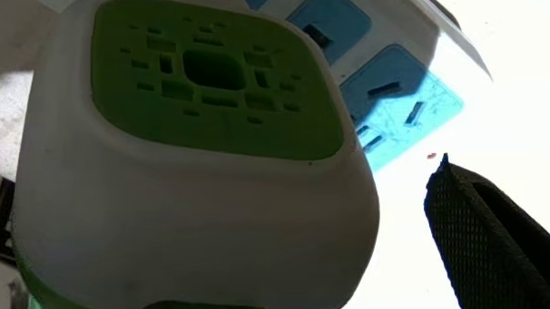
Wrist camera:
<question>The spot at [521, 66] and the spot at [244, 304]: which is further from the camera? Answer in a sentence.</question>
<answer>The spot at [521, 66] is farther.</answer>
<question>Judge whether the spot at [279, 259] lies more than 50 millimetres away from the camera.</question>
<answer>Yes.</answer>
<question>How far back from the lens is the spot at [338, 115]? Tell me briefly.</question>
<answer>Approximately 92 millimetres.</answer>
